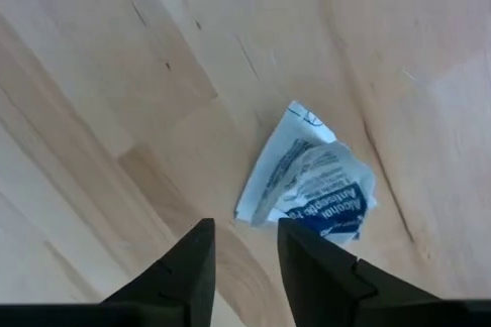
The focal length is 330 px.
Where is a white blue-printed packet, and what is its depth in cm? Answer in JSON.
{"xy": [310, 183], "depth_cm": 11.5}
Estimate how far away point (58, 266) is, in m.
0.136
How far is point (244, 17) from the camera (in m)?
0.102
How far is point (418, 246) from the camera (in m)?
0.137
